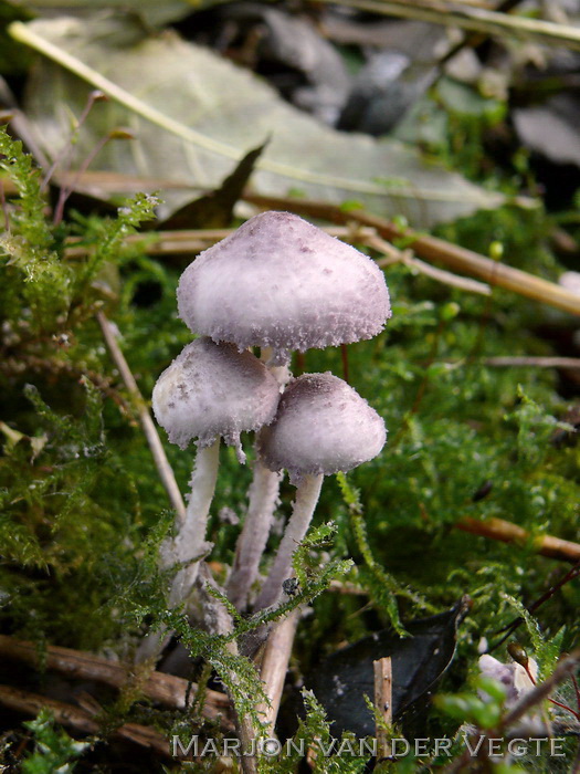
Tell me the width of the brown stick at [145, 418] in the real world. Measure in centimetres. 0.1 cm
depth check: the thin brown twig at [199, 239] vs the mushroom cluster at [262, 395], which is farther The thin brown twig sits farther back.
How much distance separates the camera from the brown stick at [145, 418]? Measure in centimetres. The camera is 10.2 cm from the brown stick at [145, 418].
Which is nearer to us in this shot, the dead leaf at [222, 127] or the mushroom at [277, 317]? The nearer one is the mushroom.
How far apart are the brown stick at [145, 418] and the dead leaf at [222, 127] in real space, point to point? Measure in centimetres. It's about 5.6 cm.
